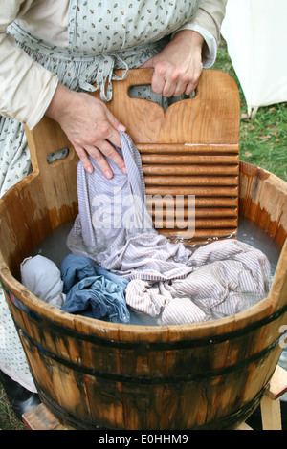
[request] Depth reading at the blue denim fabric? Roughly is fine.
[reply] 147 centimeters.
